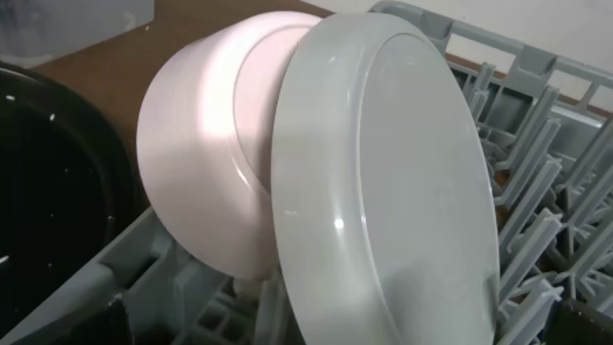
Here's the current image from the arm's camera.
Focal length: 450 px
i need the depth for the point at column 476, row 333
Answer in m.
0.193 m or so.
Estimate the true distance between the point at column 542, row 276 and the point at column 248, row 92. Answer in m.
Around 0.231 m.
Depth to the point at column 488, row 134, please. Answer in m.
Close to 0.420 m.
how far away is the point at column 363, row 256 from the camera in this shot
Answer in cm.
It's about 12.9 cm away.
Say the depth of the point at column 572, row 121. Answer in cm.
It's about 39.0 cm away.
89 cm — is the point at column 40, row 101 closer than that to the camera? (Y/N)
Y.
